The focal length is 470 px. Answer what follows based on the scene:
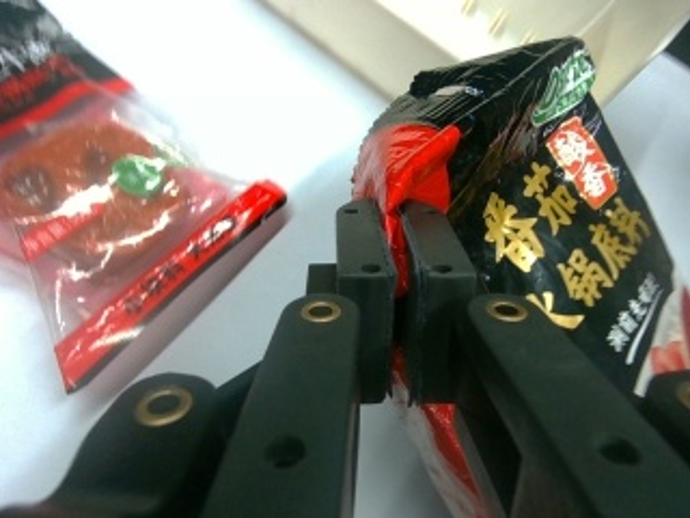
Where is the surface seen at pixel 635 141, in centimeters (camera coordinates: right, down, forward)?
(20.0, -8.1, 31.6)

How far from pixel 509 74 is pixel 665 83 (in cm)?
33.3

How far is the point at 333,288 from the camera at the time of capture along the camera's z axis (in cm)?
9.4

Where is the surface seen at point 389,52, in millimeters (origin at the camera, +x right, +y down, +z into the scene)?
(23, -105, 237)

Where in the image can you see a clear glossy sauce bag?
[102,203]

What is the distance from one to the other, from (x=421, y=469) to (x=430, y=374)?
101 millimetres

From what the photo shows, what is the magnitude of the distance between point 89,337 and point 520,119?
147 millimetres

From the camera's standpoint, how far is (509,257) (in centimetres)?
13.0

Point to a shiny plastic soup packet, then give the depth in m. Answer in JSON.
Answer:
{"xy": [533, 216], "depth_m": 0.140}

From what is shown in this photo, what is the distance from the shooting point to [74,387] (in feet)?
0.47

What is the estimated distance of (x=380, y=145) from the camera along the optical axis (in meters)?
0.12

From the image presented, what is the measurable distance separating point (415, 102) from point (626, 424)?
0.10 metres

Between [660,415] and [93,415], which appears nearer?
[660,415]

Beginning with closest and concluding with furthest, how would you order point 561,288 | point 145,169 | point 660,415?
point 660,415 < point 561,288 < point 145,169

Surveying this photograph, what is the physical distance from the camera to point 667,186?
29.9 cm

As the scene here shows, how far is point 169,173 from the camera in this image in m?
0.18

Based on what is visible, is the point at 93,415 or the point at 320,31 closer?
the point at 93,415

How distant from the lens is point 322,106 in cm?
25.1

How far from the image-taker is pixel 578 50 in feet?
0.49
